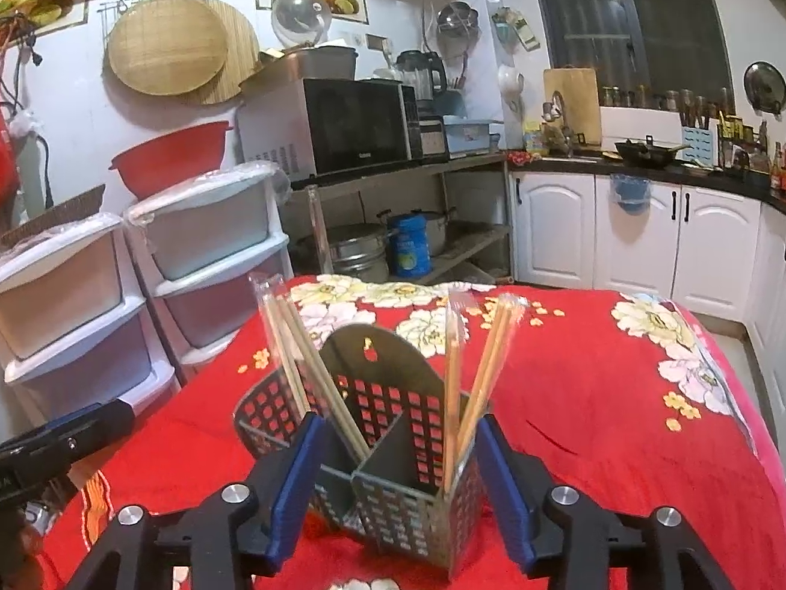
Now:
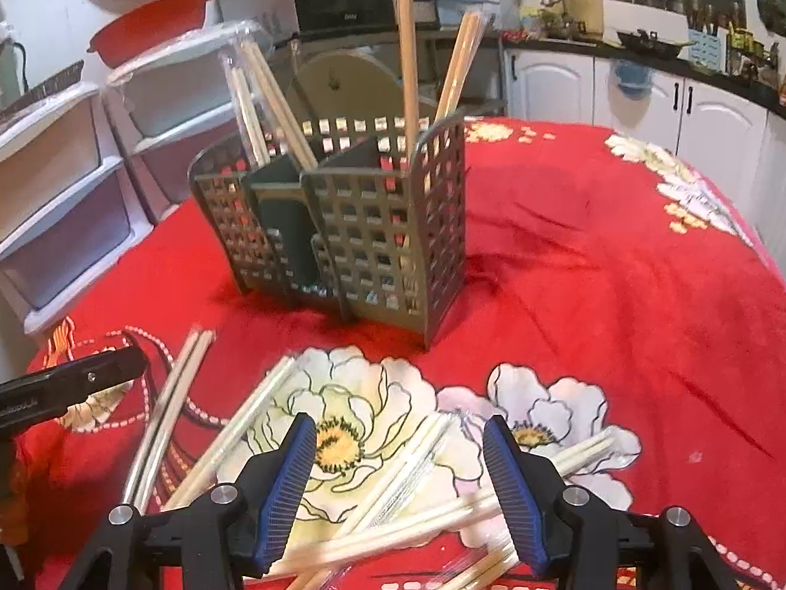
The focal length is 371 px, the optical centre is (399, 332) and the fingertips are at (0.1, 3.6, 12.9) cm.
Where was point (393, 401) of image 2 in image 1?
out of view
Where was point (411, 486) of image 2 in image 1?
out of view
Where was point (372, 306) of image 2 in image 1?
[406, 550]
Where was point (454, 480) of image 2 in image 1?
out of view
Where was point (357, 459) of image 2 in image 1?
out of view
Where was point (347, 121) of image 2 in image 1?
[382, 388]
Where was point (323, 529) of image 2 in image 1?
out of view
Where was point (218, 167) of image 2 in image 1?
[259, 409]
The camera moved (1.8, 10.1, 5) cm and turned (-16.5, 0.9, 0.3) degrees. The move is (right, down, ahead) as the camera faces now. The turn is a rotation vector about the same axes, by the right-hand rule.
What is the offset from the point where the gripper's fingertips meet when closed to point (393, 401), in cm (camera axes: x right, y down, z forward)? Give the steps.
Match in image 1: out of view, so can't triangulate
Estimated depth ≈ 19.0 cm
Right of the camera = (x − centre x) × depth / focal length = (393 − 399) × 19.0 / 371 = -0.3 cm
Down from the camera = (y − centre y) × depth / focal length = (401 − 332) × 19.0 / 371 = 3.5 cm
Offset = (right, down, depth) − fingertips = (-0.3, 3.5, 19.0) − (0.1, 3.6, 12.9) = (-0.4, -0.1, 6.1) cm
Would the fingertips close on that exact spot? no
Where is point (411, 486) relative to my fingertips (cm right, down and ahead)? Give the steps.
Match in image 1: out of view, so can't triangulate
Estimated depth ≈ 15.6 cm
Right of the camera ≈ 0.6 cm
Down from the camera ≈ 6.9 cm
Offset = (right, down, depth) − fingertips = (0.6, 6.9, 15.6) − (0.1, 3.6, 12.9) = (0.5, 3.3, 2.7) cm
Would the fingertips close on that exact spot? no
